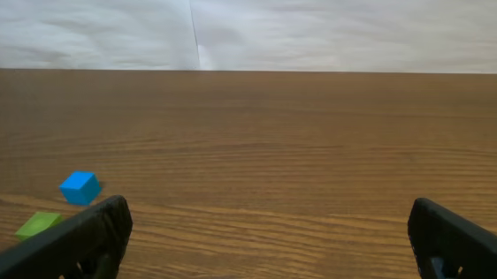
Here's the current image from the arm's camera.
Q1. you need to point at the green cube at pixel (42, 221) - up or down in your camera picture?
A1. Move the hand down.

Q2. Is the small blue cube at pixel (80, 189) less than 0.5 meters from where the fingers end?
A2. Yes

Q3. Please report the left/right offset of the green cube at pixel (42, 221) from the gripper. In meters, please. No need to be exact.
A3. Roughly 0.22 meters to the left.

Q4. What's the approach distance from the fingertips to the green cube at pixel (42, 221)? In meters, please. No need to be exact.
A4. I'd say 0.12 meters.

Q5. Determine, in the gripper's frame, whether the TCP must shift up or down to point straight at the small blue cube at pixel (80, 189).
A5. It's down.

